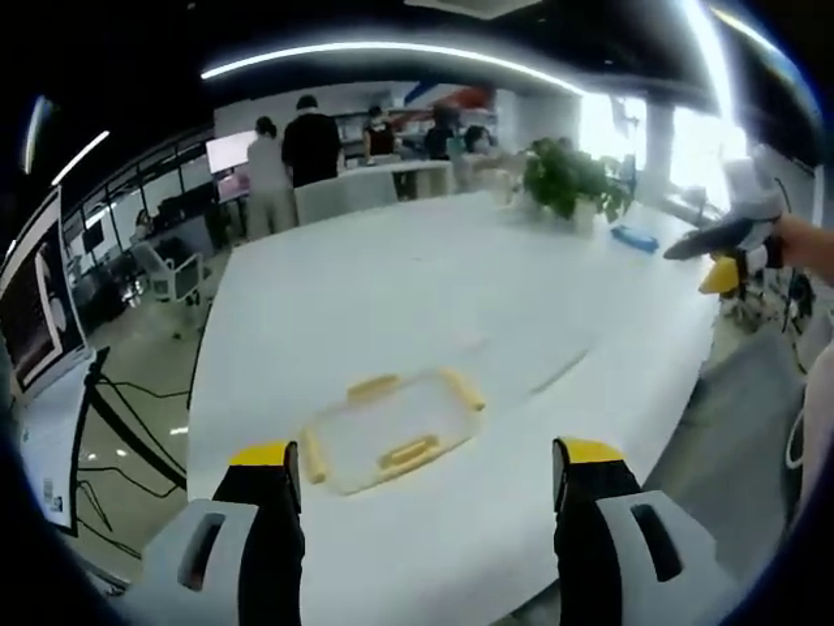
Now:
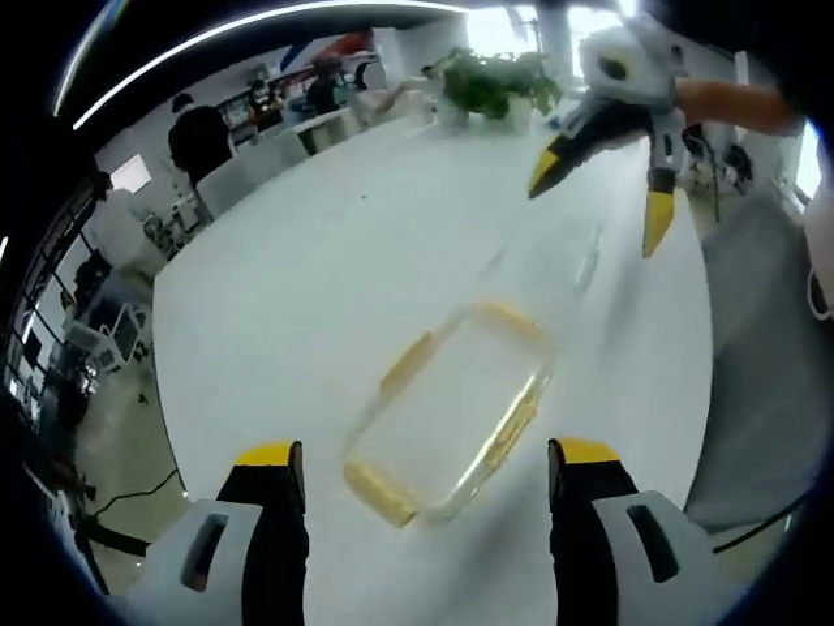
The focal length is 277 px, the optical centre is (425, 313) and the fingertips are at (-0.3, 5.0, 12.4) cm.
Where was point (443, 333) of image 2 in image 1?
[410, 381]
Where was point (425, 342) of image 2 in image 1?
[390, 379]
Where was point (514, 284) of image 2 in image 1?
[481, 366]
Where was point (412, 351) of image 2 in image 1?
[376, 380]
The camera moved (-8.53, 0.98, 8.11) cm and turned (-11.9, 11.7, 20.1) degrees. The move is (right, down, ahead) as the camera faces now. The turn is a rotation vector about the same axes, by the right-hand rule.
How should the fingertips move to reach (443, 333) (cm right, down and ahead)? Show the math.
Same point in image 1: (410, 381)
Lens distortion: small
Corrected for the turn = (410, 381) rotated by (11.9, -11.7, -20.1) degrees = (369, 335)
Parallax in x = 369 - 443 = -74 px
Pixels from centre = 369 - 425 = -56 px
Depth = (focal length * move right - pixels from centre * move ahead) / parallax = (277 * (-8.53) - (-56) * 8.11) / (-74) = (-2362.81 - (-454.16)) / (-74) = -1908.65 / (-74) = 25.8 cm
Right of the camera = (x - centre x) * depth / focal length = (443 - 425) * 25.8 / 277 = 1.7 cm
Down from the camera = (y - centre y) * depth / focal length = (333 - 313) * 25.8 / 277 = 1.9 cm
From the fingertips = (right, down, depth) - fingertips = (1.7, 1.9, 25.8) - (-0.3, 5.0, 12.4) = (2.0, -3.1, 13.4) cm
Between the fingers? no
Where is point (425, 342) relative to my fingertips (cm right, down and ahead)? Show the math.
Same point in image 1: (390, 379)
Lens distortion: small
Corrected for the turn = (390, 379) rotated by (11.9, -11.7, -20.1) degrees = (349, 341)
Parallax in x = 349 - 425 = -76 px
Pixels from centre = 349 - 425 = -76 px
Depth = (focal length * move right - pixels from centre * move ahead) / parallax = (277 * (-8.53) - (-76) * 8.11) / (-76) = (-2362.81 - (-616.36)) / (-76) = -1746.45 / (-76) = 23.0 cm
Right of the camera = (x - centre x) * depth / focal length = (425 - 425) * 23.0 / 277 = 0.0 cm
Down from the camera = (y - centre y) * depth / focal length = (342 - 313) * 23.0 / 277 = 2.4 cm
From the fingertips = (right, down, depth) - fingertips = (0.0, 2.4, 23.0) - (-0.3, 5.0, 12.4) = (0.3, -2.6, 10.6) cm
Between the fingers? no
